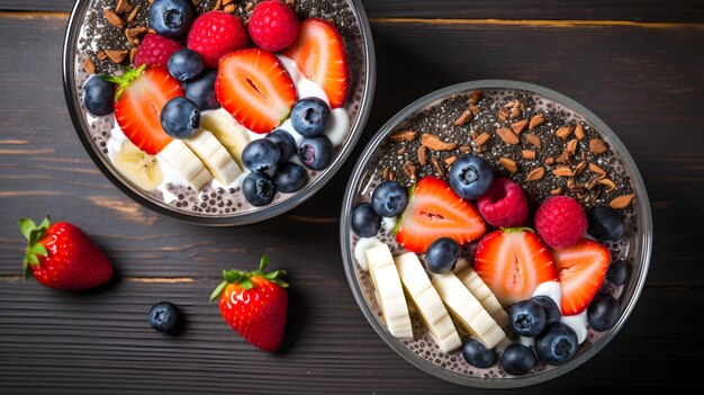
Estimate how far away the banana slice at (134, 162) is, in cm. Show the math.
Edges: (118, 151), (162, 182)
Real span ≈ 2.6 cm
Apparent span = √((162 − 118)² + (182 − 151)²) = 54 px
Focal length ≈ 1330 px
Distance = focal length × real span ÷ apparent span = 1330 × 2.6 ÷ 54 = 64.0 cm
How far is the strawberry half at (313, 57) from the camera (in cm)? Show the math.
Edges: (299, 27), (348, 89)
Real span ≈ 3.7 cm
Apparent span = √((348 − 299)² + (89 − 27)²) = 79 px
Distance = focal length × real span ÷ apparent span = 1330 × 3.7 ÷ 79 = 62.3 cm
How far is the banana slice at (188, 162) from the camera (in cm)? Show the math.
Edges: (166, 145), (207, 183)
Real span ≈ 2.6 cm
Apparent span = √((207 − 166)² + (183 − 145)²) = 56 px
Distance = focal length × real span ÷ apparent span = 1330 × 2.6 ÷ 56 = 61.8 cm
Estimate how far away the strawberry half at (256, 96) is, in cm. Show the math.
Edges: (256, 48), (256, 133)
Real span ≈ 3.9 cm
Apparent span = 133 − 48 = 85 px
Distance = focal length × real span ÷ apparent span = 1330 × 3.9 ÷ 85 = 61.0 cm
